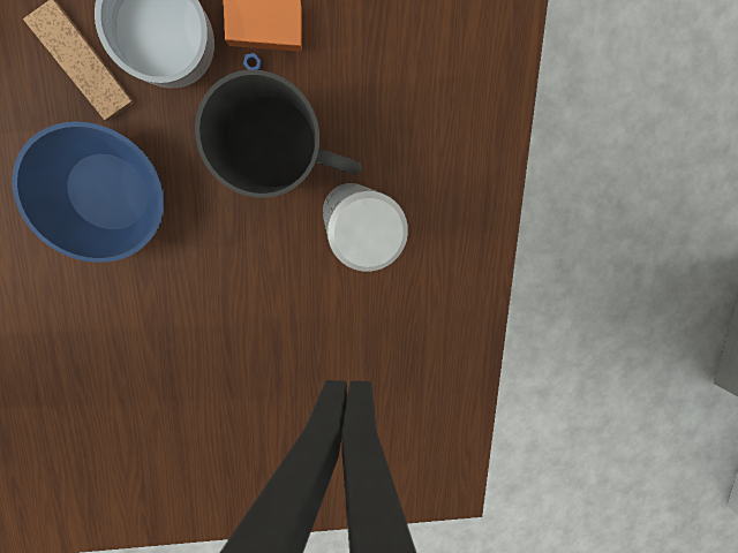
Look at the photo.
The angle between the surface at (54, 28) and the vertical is 90 deg.
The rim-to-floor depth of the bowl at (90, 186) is 3.0 centimetres.
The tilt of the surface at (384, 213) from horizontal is 0 deg.
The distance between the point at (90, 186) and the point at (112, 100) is 7.4 centimetres.
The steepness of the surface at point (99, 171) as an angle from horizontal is 0 deg.
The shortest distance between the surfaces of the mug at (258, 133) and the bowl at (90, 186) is 5.0 centimetres.
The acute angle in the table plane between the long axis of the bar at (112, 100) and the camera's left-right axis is 57 deg.
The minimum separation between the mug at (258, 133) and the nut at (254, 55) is 1.8 centimetres.
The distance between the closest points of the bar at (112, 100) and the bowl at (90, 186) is 1.8 centimetres.
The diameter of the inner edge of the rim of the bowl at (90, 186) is 10.2 centimetres.
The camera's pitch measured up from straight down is 17 deg.
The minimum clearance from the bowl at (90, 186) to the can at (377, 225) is 13.0 centimetres.
